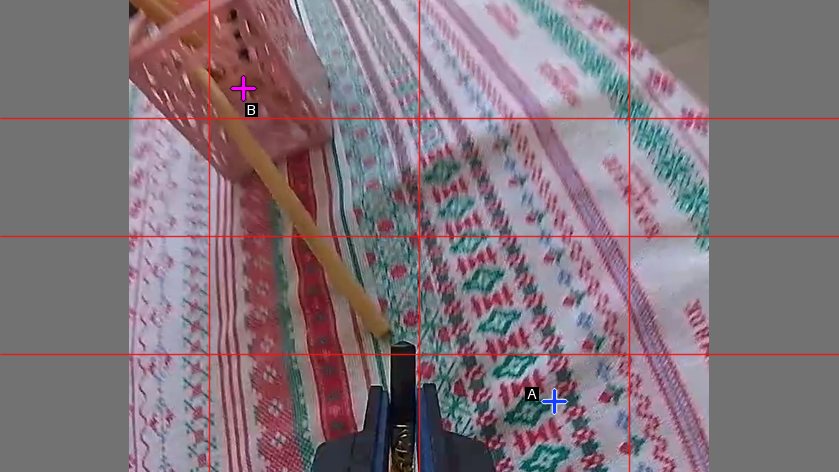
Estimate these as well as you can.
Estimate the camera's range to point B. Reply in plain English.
Approximately 216mm.

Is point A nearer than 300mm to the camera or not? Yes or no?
Yes

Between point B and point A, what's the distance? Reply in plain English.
My estimate is 197mm.

